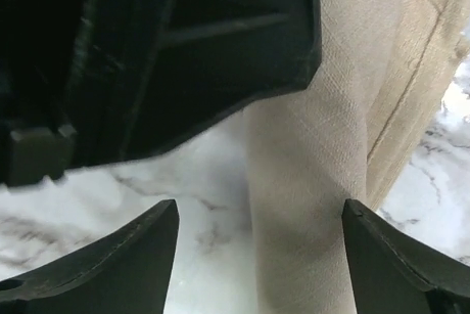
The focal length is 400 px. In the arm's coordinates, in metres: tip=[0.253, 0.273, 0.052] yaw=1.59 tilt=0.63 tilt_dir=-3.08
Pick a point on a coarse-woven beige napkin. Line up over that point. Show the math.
Coarse-woven beige napkin: at (315, 140)
Spot straight below the gripper: (260, 204)
Gap right in the image ≈ 0.020 m
Gap up in the image ≈ 0.026 m
Image right, in the arm's axes = (cos(yaw), sin(yaw)) = (cos(1.59), sin(1.59)) = (-0.019, 1.000)
Image up, in the arm's axes = (-sin(yaw), cos(yaw)) = (-1.000, -0.019)
Move = gap right × image right + gap up × image up = 0.020 × (-0.019, 1.000) + 0.026 × (-1.000, -0.019) = (-0.026, 0.020) m
Target = tip + move = (0.253, 0.273) + (-0.026, 0.020) = (0.227, 0.293) m
Distance to move = √((-0.026)² + 0.020²) = 0.033 m
Lined up already (within 0.02 m)? 0.033 ≥ 0.02, so no
